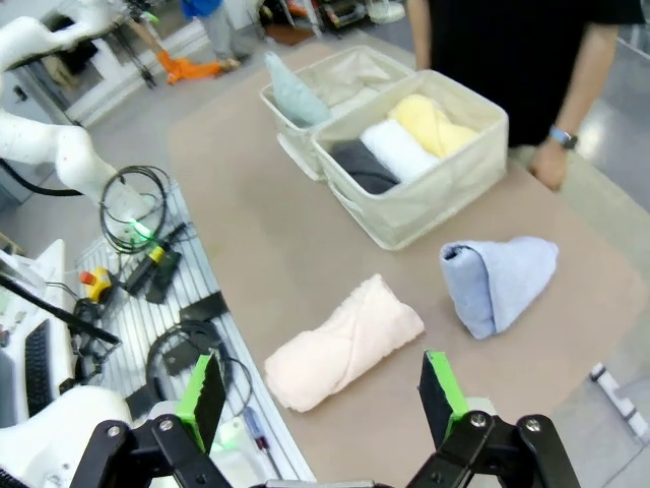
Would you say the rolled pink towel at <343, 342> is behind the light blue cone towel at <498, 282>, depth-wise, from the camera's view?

Yep

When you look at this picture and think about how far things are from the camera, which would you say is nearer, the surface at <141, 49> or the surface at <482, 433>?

The surface at <482, 433>

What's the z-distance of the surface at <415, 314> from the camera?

50 cm

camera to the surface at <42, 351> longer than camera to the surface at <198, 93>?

Nope

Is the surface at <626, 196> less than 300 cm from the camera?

Yep

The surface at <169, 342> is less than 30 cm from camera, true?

Nope

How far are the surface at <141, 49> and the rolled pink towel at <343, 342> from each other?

434 cm

